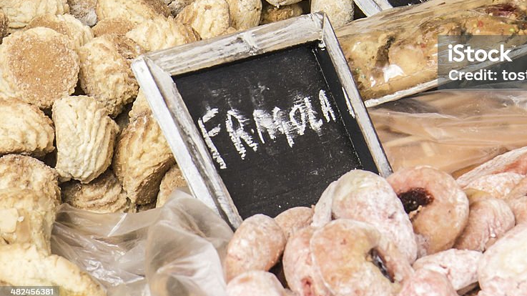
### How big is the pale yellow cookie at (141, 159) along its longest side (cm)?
~4.9 centimeters

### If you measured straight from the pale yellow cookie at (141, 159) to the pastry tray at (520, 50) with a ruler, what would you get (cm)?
~22.2 centimeters

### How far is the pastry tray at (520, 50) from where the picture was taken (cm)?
~79.6 centimeters

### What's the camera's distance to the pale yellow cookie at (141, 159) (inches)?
~29.3 inches

